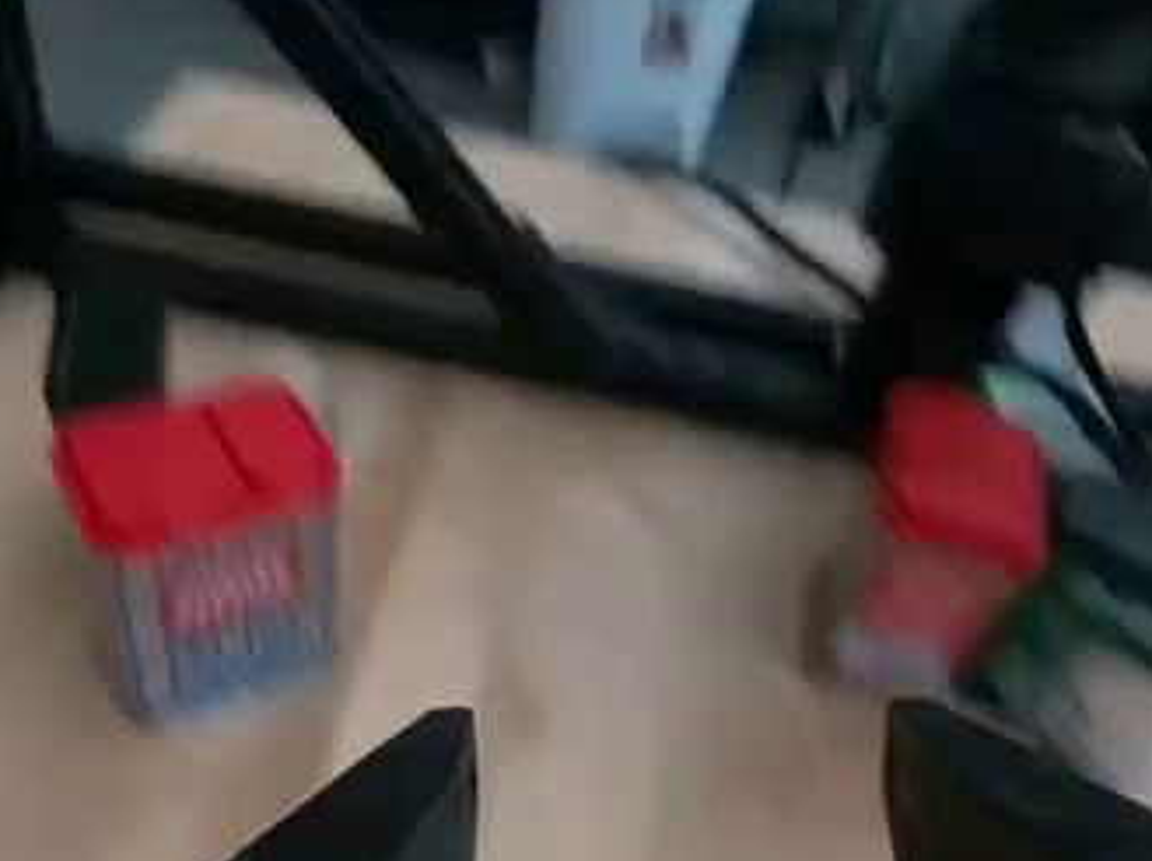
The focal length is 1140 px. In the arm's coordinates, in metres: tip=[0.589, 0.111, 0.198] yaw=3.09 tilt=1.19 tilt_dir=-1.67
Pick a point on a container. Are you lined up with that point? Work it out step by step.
Container: at (194, 474)
Going straight down, the gripper lands: below the image
Offset right in the image ≈ -0.091 m
Offset up in the image ≈ 0.154 m
Image right, in the arm's axes = (cos(yaw), sin(yaw)) = (cos(3.09), sin(3.09)) = (-0.999, 0.052)
Image up, in the arm's axes = (-sin(yaw), cos(yaw)) = (-0.052, -0.999)
Move = offset right × image right + offset up × image up = -0.091 × (-0.999, 0.052) + 0.154 × (-0.052, -0.999) = (0.083, -0.159) m
New position = tip + move = (0.589, 0.111) + (0.083, -0.159) = (0.672, -0.048) m
Distance to move = √(0.083² + (-0.159)²) = 0.179 m
Lined up (within 0.02 m)? 0.179 ≥ 0.02, so no
